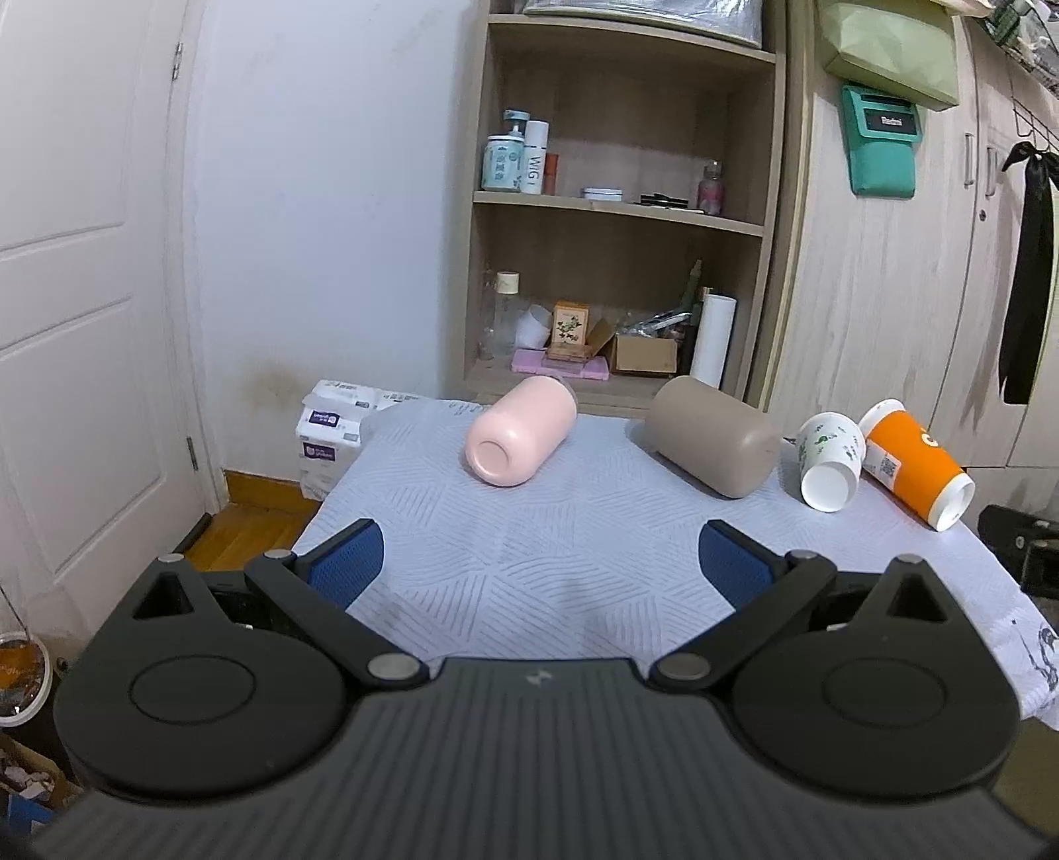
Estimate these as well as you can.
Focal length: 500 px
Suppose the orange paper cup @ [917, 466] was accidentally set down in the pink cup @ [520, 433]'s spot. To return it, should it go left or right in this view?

right

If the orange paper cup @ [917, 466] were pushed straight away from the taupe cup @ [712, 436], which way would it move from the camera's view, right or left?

right

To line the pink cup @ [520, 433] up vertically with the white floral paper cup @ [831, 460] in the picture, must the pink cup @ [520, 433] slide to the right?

yes

